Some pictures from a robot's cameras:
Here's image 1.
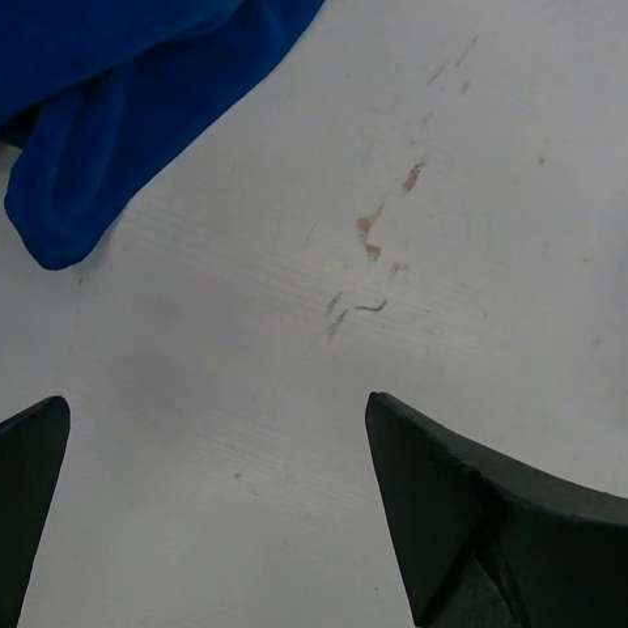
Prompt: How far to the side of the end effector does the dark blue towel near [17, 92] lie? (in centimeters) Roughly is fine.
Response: 7 cm to the left

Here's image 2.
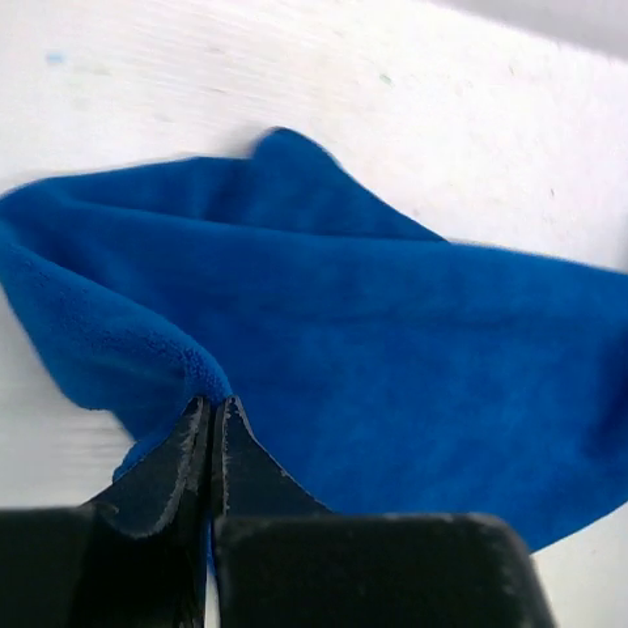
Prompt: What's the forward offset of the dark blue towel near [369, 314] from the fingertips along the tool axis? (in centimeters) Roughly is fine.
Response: ~9 cm

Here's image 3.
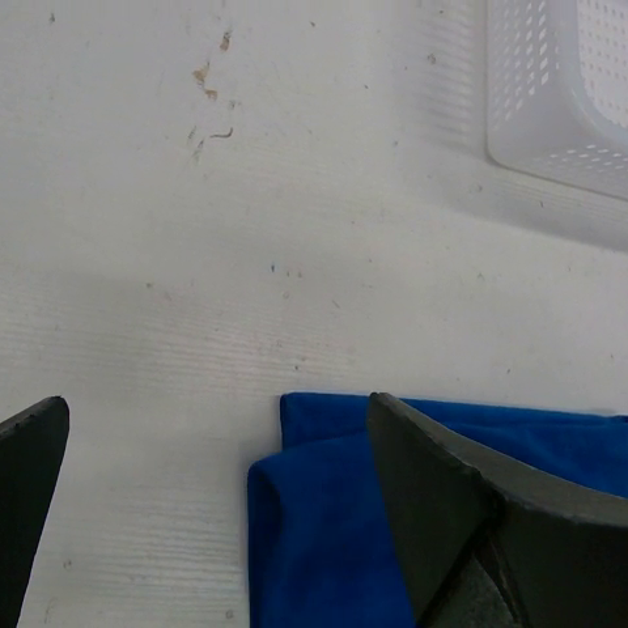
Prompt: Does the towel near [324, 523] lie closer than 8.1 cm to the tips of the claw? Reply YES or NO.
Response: NO

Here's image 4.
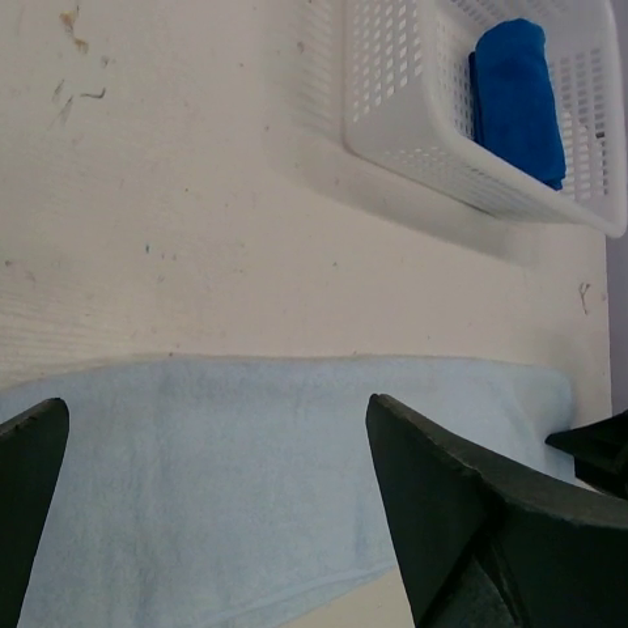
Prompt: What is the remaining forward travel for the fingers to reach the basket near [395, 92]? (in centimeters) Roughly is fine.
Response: ~26 cm

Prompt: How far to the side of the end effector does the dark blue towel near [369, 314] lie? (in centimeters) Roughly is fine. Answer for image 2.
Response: 7 cm to the right

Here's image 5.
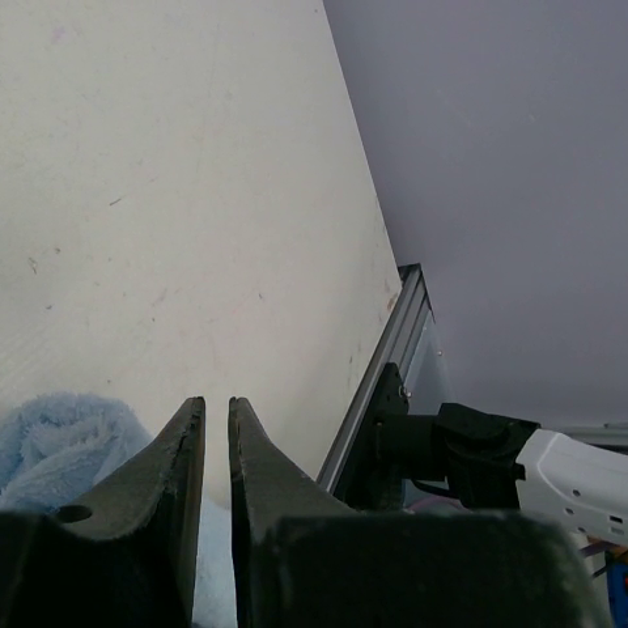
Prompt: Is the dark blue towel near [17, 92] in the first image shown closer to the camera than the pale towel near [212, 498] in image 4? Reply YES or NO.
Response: YES

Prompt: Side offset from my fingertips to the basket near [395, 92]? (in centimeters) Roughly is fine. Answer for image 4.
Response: 11 cm to the right

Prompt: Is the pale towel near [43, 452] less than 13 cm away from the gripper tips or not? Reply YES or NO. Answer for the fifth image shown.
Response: YES

